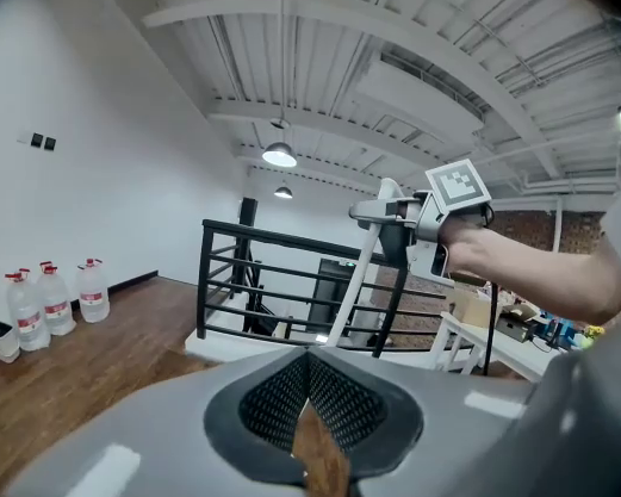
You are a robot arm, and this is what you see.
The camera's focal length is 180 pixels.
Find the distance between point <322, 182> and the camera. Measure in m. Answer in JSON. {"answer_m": 6.26}
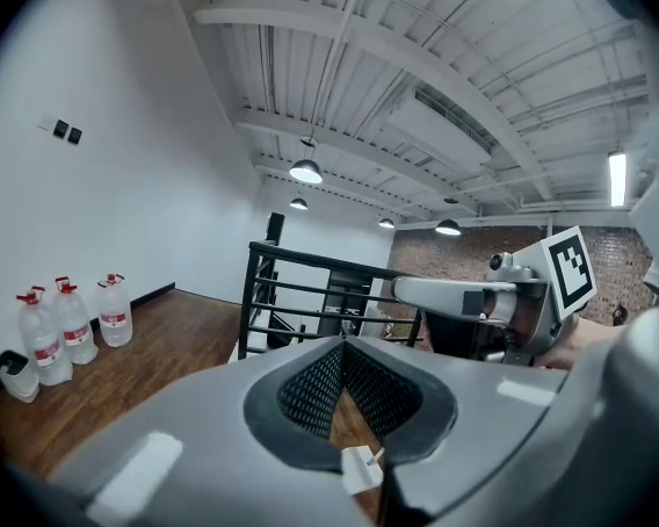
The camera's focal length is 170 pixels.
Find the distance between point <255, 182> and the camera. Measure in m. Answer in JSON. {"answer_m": 4.71}
